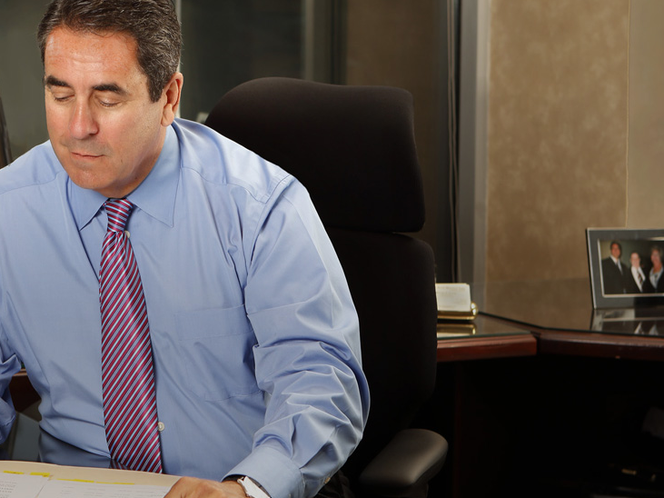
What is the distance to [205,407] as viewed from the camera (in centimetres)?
128

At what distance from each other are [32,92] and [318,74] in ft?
3.22

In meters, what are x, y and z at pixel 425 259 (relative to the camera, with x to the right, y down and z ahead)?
(0.15, 0.02, 1.52)

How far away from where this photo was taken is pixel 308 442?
1.08 metres

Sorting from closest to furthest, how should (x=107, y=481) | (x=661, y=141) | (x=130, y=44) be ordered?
(x=107, y=481), (x=130, y=44), (x=661, y=141)

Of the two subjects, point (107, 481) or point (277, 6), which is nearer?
point (107, 481)

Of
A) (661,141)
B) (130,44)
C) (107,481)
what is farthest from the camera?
(661,141)

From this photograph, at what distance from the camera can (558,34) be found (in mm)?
2920

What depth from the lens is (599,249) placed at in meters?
2.30

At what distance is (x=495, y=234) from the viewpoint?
3108 millimetres

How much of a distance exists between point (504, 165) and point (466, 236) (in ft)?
0.94

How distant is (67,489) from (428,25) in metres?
2.56

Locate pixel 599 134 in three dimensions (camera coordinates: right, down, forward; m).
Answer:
(0.81, -0.34, 2.86)

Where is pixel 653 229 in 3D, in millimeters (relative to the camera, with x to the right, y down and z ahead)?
(800, -48, 2345)

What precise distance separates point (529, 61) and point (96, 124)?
208 centimetres

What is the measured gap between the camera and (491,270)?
312cm

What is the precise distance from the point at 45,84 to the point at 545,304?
146cm

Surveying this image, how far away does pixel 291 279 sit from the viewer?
127 cm

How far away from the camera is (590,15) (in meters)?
2.85

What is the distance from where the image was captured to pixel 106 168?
1236 millimetres

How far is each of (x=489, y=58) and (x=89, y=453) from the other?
2.23 metres

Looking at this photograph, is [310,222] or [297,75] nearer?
[310,222]

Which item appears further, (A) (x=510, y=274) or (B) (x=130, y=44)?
(A) (x=510, y=274)
